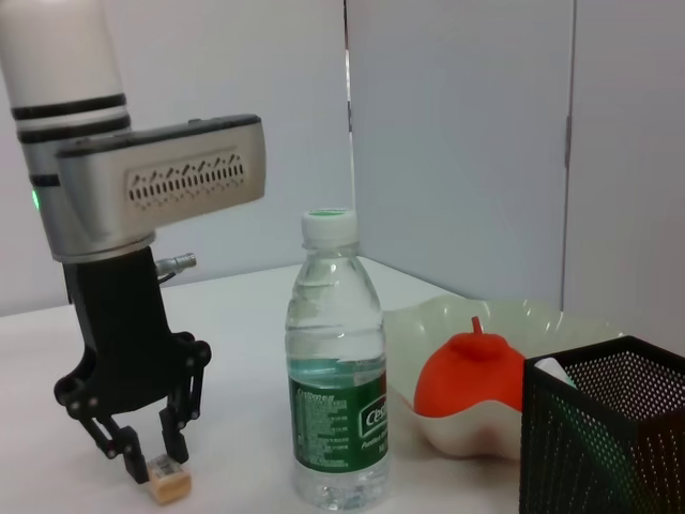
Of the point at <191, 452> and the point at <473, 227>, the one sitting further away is the point at <473, 227>.
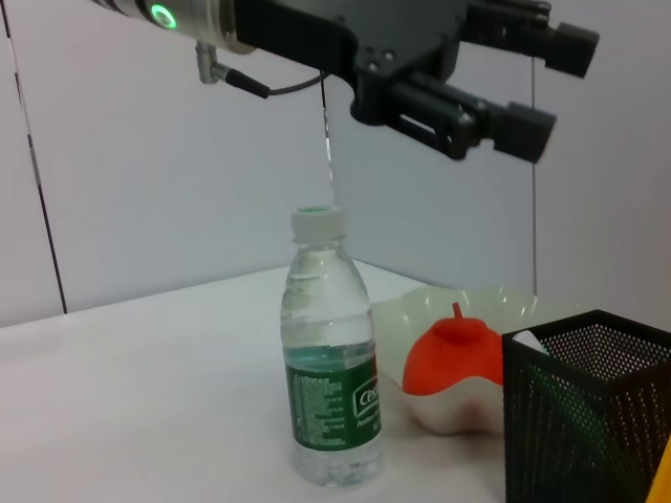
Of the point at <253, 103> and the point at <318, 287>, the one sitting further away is the point at <253, 103>.
